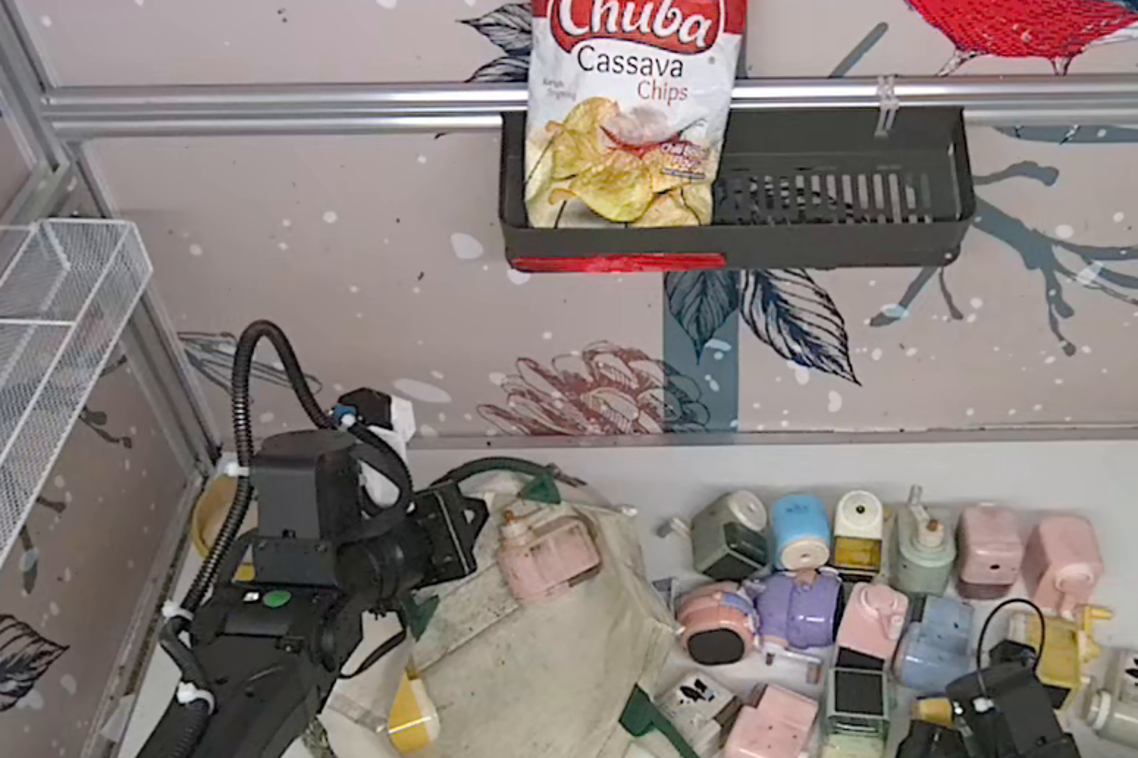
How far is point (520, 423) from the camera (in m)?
1.270
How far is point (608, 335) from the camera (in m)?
1.187
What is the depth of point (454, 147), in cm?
101.2
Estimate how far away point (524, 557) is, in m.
1.028
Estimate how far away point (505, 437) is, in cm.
127.2
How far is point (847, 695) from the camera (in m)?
0.965
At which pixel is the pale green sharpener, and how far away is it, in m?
(924, 563), 1.047 m
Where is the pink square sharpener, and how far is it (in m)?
(1066, 556), 1.035 m
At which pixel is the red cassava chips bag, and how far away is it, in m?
(630, 97), 0.863 m
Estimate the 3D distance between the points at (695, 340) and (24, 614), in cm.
71.4
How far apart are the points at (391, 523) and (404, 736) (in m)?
0.295
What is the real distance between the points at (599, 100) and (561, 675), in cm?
51.6
